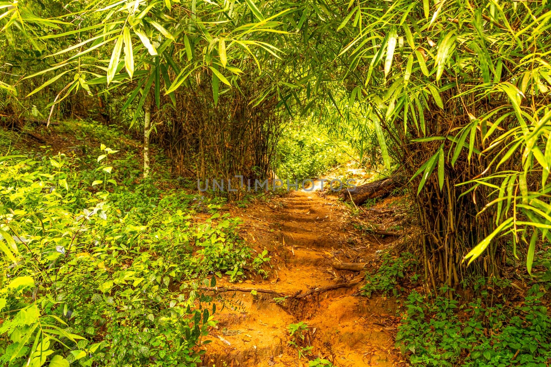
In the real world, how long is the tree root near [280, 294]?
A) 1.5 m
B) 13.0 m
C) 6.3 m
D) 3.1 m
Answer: A
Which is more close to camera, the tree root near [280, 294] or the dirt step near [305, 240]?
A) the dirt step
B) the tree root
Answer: B
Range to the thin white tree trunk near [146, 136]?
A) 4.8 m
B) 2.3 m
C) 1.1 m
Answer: A
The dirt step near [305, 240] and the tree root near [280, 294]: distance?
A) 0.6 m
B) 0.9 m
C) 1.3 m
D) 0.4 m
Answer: C
